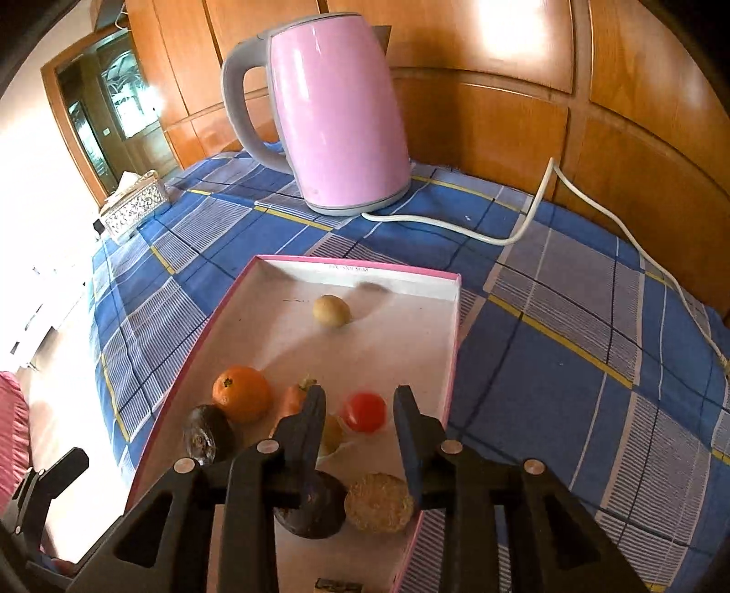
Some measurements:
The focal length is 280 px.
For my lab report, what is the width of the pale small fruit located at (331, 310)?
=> roughly 2.8 centimeters
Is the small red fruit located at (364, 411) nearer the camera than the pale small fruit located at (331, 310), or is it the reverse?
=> The small red fruit, I think.
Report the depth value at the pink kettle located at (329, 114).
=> Roughly 22.1 centimeters from the viewpoint.
